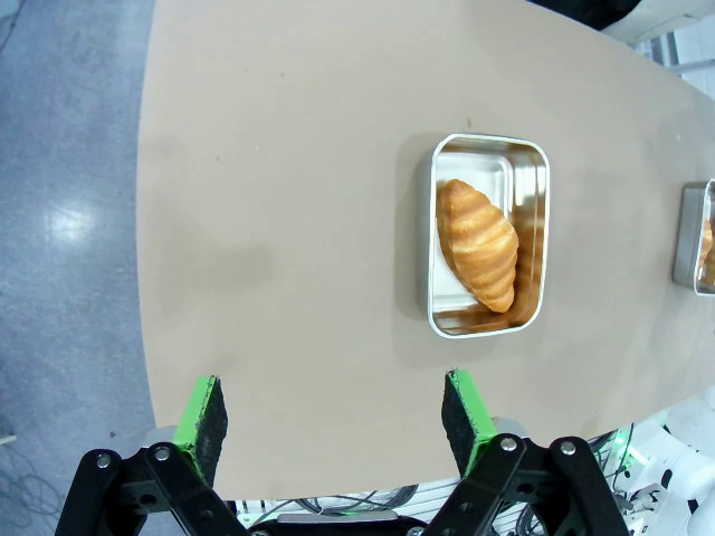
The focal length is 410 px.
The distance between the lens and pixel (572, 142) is 0.419 meters.
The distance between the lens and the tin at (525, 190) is 0.401 meters.
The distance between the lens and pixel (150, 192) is 0.339 meters.
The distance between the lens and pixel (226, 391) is 0.392 meters.
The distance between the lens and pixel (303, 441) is 0.421 meters.
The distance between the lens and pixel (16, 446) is 1.169 meters.
